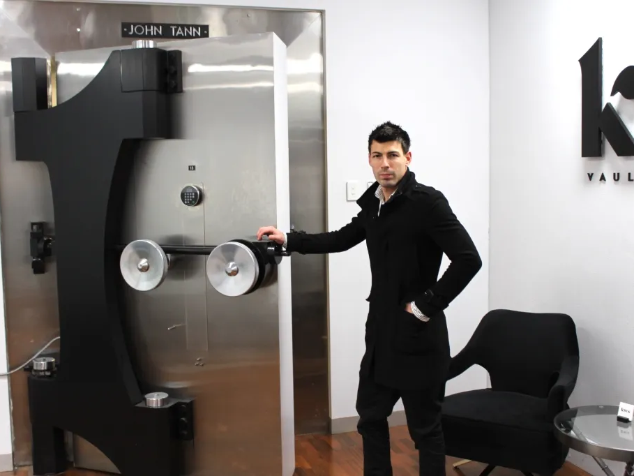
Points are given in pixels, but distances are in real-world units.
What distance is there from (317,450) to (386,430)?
978 mm

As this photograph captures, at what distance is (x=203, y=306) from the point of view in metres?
3.23

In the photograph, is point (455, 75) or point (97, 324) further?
point (455, 75)

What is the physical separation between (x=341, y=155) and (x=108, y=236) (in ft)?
4.31

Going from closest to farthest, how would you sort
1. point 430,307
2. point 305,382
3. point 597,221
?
point 430,307 → point 597,221 → point 305,382

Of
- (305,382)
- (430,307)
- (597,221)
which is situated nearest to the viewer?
(430,307)

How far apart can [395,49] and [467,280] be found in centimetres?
180

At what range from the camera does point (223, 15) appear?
364cm

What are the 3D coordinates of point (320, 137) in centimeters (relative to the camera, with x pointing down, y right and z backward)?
(-54, 2, -383)

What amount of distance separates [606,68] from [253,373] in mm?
2027

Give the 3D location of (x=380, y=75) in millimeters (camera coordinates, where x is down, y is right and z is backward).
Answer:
(-877, 342, -3878)

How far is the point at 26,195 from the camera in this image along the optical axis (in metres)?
3.50

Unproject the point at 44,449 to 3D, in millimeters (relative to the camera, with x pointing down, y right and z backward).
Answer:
(993, -1281, -3384)

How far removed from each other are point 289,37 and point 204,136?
91 centimetres

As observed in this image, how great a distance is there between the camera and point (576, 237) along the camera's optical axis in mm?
3344

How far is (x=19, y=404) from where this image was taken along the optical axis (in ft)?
11.7

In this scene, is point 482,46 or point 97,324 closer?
point 97,324

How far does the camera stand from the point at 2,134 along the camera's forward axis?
346 centimetres

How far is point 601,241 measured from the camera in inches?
125

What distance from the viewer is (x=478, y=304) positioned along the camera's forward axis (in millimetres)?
4124

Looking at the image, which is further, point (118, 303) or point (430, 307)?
point (118, 303)

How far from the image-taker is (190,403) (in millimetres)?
3246

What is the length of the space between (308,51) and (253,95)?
2.73 feet
